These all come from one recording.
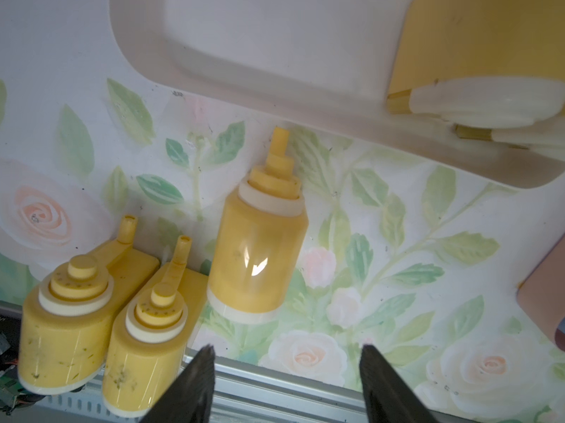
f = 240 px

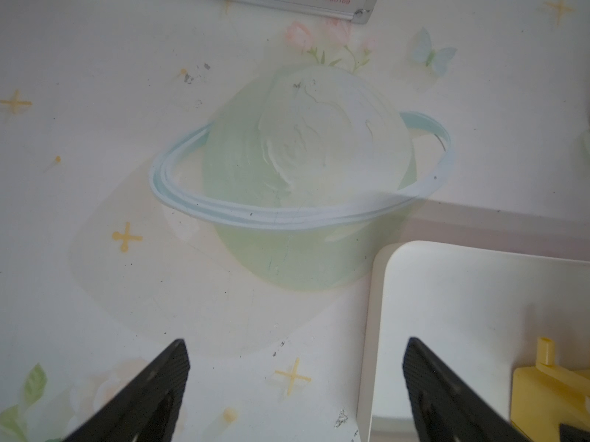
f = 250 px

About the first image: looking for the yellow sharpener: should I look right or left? left
